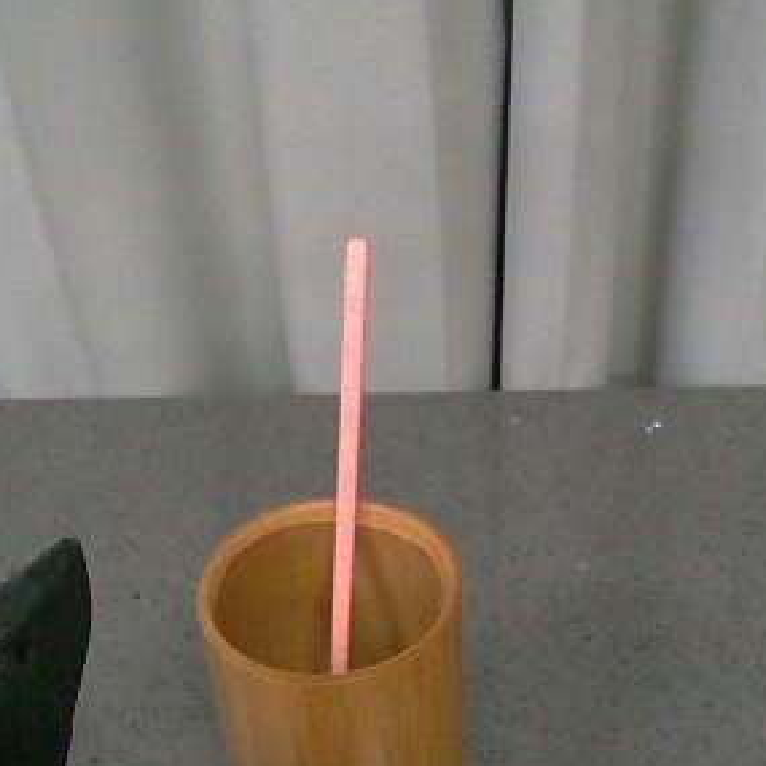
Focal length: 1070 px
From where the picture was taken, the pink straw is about 35.5 centimetres away.
